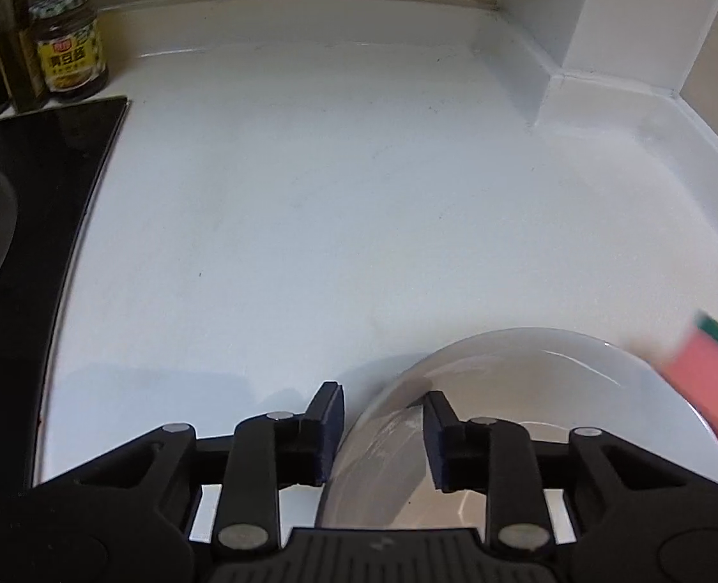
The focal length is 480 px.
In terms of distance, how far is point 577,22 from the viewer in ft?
1.03

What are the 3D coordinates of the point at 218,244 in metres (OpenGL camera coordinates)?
(-0.082, 0.027, -0.271)

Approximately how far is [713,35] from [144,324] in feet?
1.68

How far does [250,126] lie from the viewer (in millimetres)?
343

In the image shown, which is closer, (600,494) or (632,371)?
(600,494)

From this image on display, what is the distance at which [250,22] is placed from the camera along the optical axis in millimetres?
406

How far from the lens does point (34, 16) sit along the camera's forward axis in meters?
0.28

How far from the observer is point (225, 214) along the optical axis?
286 mm

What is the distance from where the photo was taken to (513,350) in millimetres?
186

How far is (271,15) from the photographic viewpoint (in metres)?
0.41

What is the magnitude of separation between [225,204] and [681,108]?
41.4 cm

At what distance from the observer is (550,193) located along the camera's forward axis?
1.087ft

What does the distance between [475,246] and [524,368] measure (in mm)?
118

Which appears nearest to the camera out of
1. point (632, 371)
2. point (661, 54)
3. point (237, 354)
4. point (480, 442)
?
point (480, 442)

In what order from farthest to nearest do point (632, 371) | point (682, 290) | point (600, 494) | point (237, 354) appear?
point (682, 290) > point (237, 354) > point (632, 371) > point (600, 494)

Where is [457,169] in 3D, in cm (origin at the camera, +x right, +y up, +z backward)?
(7.1, 8.9, -33.5)

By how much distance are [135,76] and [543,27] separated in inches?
14.96

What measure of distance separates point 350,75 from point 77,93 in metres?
0.25

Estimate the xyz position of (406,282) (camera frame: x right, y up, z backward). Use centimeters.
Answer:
(2.7, 0.5, -26.8)

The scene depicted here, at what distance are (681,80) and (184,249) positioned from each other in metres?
0.46

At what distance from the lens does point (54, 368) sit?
0.21m

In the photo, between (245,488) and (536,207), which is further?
(536,207)

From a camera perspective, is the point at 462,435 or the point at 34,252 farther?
the point at 34,252
